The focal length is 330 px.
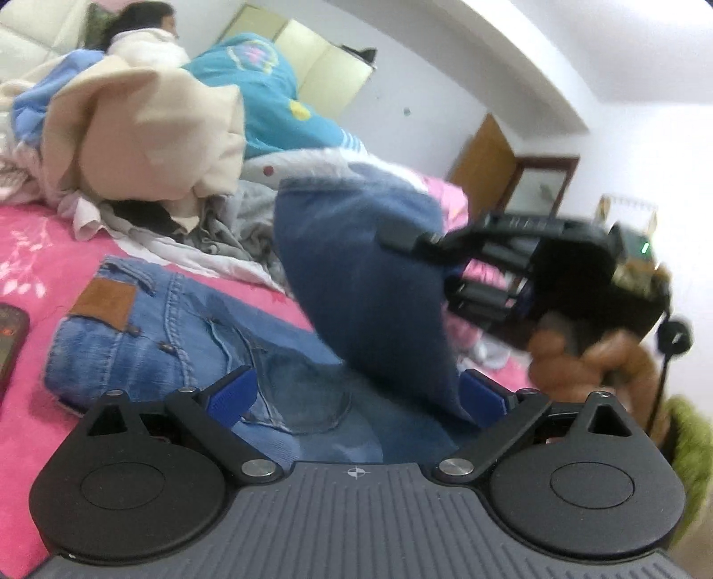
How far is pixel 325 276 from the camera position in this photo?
241 mm

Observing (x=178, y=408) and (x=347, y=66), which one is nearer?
(x=178, y=408)

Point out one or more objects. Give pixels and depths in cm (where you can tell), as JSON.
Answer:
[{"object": "person", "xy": [142, 22]}, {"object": "pink bed sheet", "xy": [40, 249]}, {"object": "turquoise blanket", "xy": [272, 93], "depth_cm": 56.2}, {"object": "cream garment", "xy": [147, 133], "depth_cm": 29.0}, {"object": "wooden door", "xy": [481, 160], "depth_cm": 248.5}]

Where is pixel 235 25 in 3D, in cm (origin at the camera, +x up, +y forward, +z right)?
(182.1, 160.7, -83.3)

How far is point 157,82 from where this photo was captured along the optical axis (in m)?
0.261

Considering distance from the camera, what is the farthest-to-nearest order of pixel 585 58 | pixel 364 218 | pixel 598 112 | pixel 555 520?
1. pixel 598 112
2. pixel 585 58
3. pixel 364 218
4. pixel 555 520

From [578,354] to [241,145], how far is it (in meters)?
0.519

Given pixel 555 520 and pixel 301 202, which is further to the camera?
pixel 301 202

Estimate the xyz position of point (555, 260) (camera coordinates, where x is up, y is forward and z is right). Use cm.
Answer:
(1.9, 16.6, 11.2)

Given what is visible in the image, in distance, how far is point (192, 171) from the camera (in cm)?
35.4

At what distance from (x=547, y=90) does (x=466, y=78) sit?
2.600 ft

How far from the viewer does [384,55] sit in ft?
7.464

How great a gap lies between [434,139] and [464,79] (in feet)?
2.225

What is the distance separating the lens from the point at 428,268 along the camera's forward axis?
0.206 meters

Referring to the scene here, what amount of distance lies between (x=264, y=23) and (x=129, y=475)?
2509 mm

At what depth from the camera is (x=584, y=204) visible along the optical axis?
76.25 inches

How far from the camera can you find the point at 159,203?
389 mm

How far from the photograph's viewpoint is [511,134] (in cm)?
275.0
